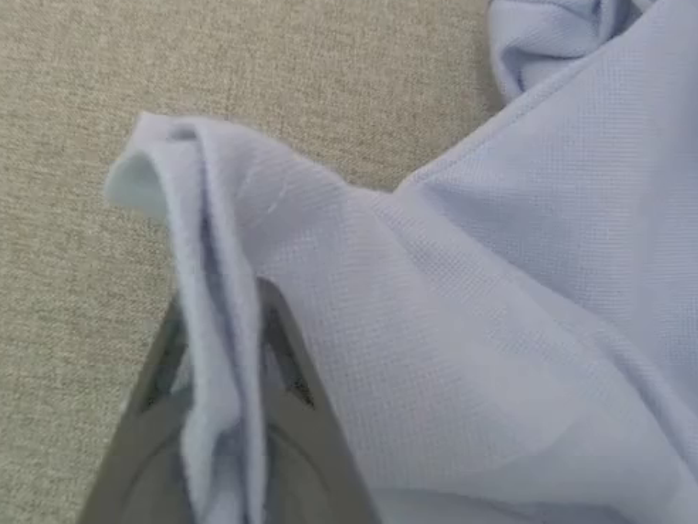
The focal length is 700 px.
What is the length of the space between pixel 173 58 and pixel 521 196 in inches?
4.25

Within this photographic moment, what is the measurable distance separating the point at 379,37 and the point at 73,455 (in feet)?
0.508

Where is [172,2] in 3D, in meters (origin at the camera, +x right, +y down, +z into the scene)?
(-0.056, -0.082, 0.212)

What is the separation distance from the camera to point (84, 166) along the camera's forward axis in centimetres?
18.0

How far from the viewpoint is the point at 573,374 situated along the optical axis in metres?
0.127

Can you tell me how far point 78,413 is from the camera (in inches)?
6.27

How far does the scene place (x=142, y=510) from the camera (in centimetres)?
6.4

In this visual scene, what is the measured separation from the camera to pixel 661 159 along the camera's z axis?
0.170 m

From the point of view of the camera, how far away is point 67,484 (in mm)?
154

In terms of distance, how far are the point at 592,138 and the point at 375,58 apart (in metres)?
0.081

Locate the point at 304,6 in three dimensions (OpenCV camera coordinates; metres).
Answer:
(-0.015, -0.083, 0.225)

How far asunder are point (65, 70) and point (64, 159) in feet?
0.101

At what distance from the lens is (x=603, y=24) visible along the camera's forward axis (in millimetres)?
189

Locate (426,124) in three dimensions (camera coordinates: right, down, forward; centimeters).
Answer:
(2.3, -4.1, 21.5)

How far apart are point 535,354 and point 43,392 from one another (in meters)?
0.108

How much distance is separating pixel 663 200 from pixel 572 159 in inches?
0.95

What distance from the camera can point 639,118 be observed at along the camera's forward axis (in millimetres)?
167

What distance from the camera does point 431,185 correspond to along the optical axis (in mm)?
172
